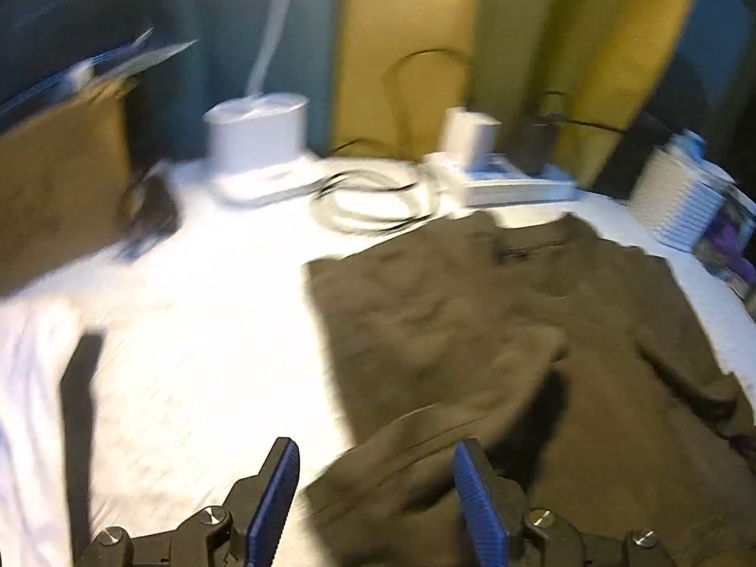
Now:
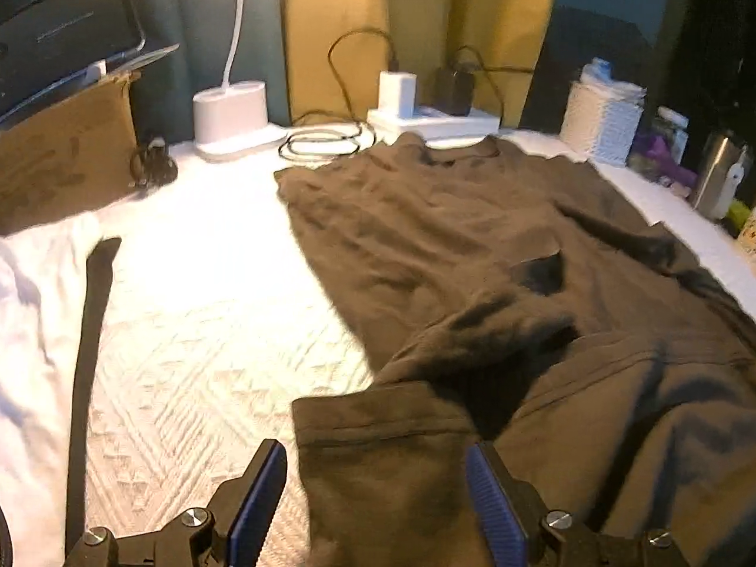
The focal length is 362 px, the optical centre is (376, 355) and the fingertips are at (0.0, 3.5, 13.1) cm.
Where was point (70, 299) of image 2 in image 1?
[42, 450]
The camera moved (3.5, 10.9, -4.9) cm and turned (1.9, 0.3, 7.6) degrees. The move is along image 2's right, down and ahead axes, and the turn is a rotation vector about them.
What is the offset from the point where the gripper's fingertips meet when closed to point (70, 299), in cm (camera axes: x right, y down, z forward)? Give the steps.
Same point in image 1: (42, 450)
Lens distortion: too large to triangulate
Depth ≈ 16.3 cm
Right of the camera ≈ -19.0 cm
Down from the camera ≈ -3.5 cm
From the fingertips = (right, down, depth) - fingertips = (-19.0, -3.5, 16.3) - (0.0, 3.5, 13.1) = (-19.0, -7.0, 3.2) cm
Would the fingertips close on that exact spot? no
